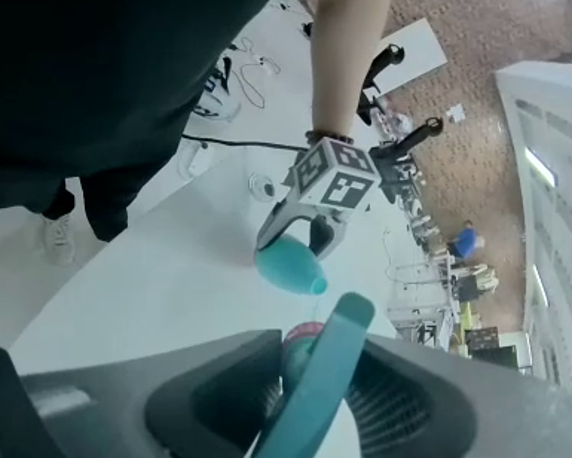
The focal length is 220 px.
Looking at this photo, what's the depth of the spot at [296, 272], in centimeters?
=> The spot at [296, 272] sits about 30.0 cm away.
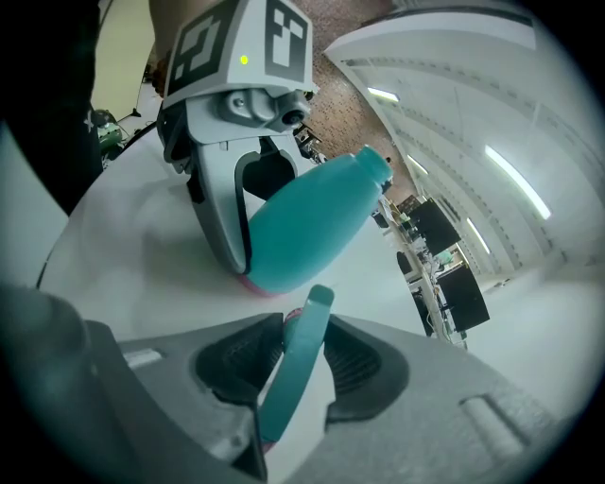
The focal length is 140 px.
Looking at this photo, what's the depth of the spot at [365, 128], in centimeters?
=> The spot at [365, 128] sits about 364.8 cm away.
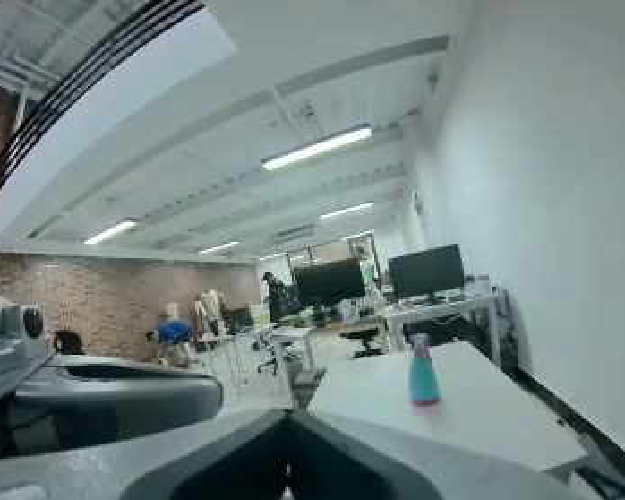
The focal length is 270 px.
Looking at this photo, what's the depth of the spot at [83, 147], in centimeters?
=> The spot at [83, 147] sits about 158.0 cm away.
